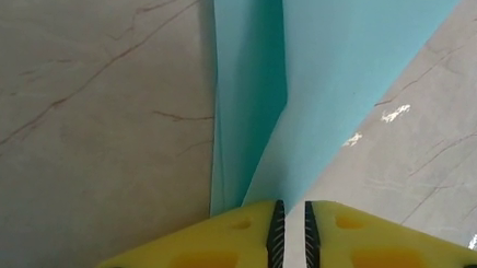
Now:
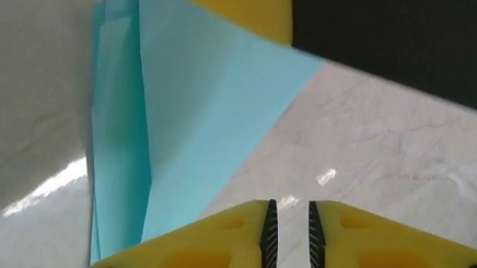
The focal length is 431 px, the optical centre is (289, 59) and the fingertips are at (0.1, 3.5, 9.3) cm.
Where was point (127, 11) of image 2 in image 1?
out of view
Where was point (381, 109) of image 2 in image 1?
out of view
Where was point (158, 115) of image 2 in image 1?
[297, 12]
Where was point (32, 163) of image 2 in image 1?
[134, 73]
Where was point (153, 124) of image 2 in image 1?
[291, 24]
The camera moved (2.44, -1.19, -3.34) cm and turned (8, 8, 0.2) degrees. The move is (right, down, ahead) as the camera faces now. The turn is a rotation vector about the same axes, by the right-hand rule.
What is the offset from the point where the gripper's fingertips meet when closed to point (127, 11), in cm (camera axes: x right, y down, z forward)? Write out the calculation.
Same point in image 1: out of view, so can't triangulate
Estimated depth ≈ 10.2 cm
Right of the camera = (x - centre x) * depth / focal length = (127 - 289) * 10.2 / 431 = -3.8 cm
Down from the camera = (y - centre y) * depth / focal length = (11 - 59) * 10.2 / 431 = -1.1 cm
Offset = (right, down, depth) - fingertips = (-3.8, -1.1, 10.2) - (0.1, 3.5, 9.3) = (-3.9, -4.6, 0.9) cm
Is that point where the fingertips would close? no
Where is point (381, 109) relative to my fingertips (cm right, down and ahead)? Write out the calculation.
Same point in image 1: out of view, so can't triangulate
Estimated depth ≈ 19.3 cm
Right of the camera = (x - centre x) * depth / focal length = (381 - 289) * 19.3 / 431 = 4.1 cm
Down from the camera = (y - centre y) * depth / focal length = (109 - 59) * 19.3 / 431 = 2.2 cm
Offset = (right, down, depth) - fingertips = (4.1, 2.2, 19.3) - (0.1, 3.5, 9.3) = (4.0, -1.3, 10.0) cm
Is that point where the fingertips would close? no
